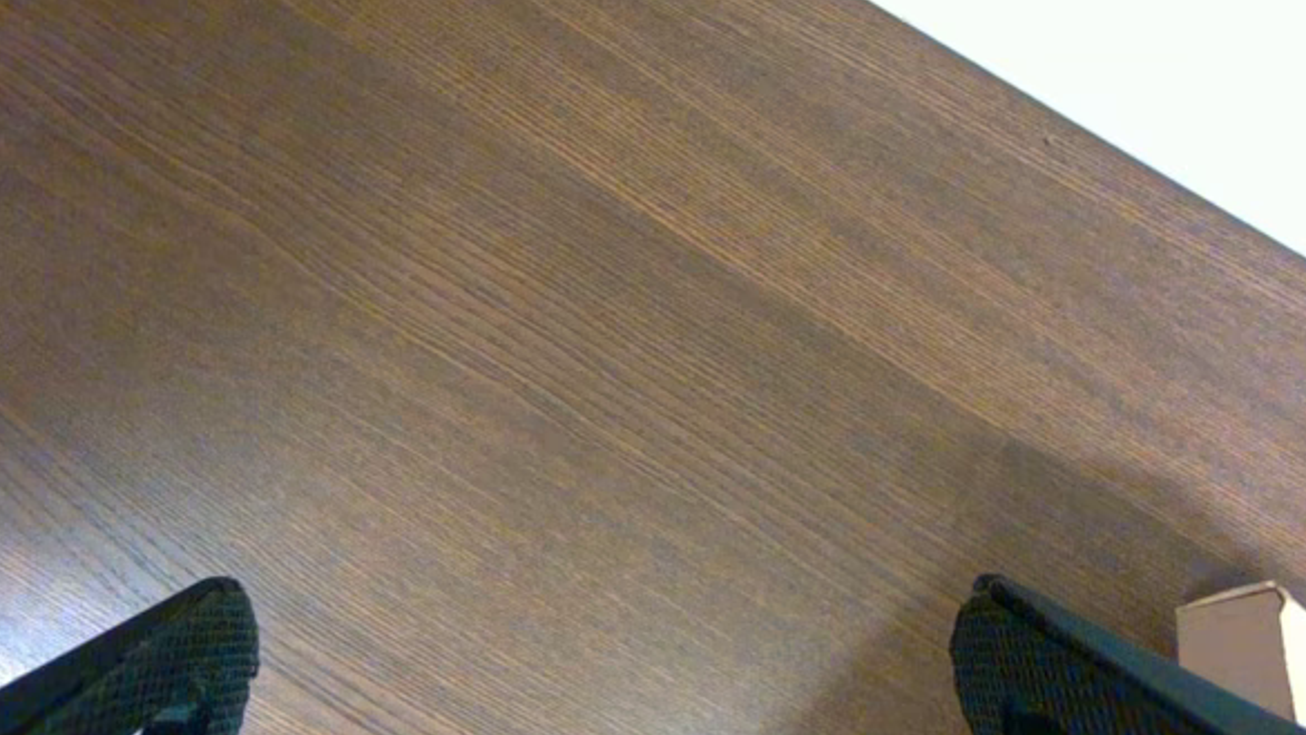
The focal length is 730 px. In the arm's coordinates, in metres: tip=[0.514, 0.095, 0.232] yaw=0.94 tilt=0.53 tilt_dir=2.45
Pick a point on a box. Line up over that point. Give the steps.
Box: pixel (1253, 642)
Going straight down, the gripper lands at: (598, 464)
Gap right in the picture ≈ 0.287 m
Gap up in the picture ≈ -0.074 m
Picture right, in the arm's axes = (cos(yaw), sin(yaw)) = (cos(0.94), sin(0.94)) = (0.590, 0.808)
Picture up, in the arm's axes = (-sin(yaw), cos(yaw)) = (-0.808, 0.590)
Move = gap right * picture right + gap up * picture up = 0.287 * (0.590, 0.808) + (-0.074) * (-0.808, 0.590) = (0.229, 0.188) m
Target = tip + move = (0.514, 0.095) + (0.229, 0.188) = (0.743, 0.283) m
Length of the move = sqrt(0.229^2 + 0.188^2) = 0.296 m
Lined up already (within 0.02 m)? 0.296 >= 0.02, so no
